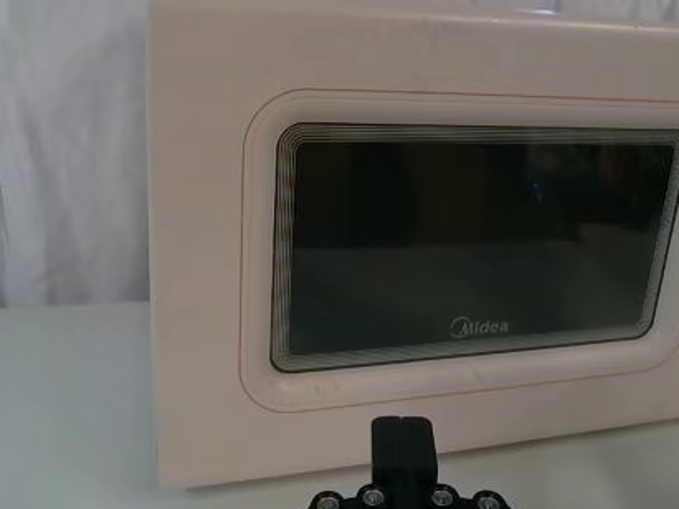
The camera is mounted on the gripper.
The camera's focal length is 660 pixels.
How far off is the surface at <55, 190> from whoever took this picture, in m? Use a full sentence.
The surface at <55, 190> appears at a camera distance of 0.578 metres.
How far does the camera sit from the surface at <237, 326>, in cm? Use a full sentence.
From where the picture was taken, the surface at <237, 326> is about 30.3 centimetres away.
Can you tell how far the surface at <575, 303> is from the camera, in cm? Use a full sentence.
From where the picture was taken, the surface at <575, 303> is about 36.0 centimetres away.
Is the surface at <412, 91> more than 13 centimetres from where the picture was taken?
yep
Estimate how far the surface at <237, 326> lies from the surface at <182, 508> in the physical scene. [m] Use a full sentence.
The distance from the surface at <182, 508> to the surface at <237, 326> is 0.106 metres.
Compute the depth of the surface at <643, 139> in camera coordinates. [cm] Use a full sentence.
The surface at <643, 139> has a depth from the camera of 32.9 centimetres.
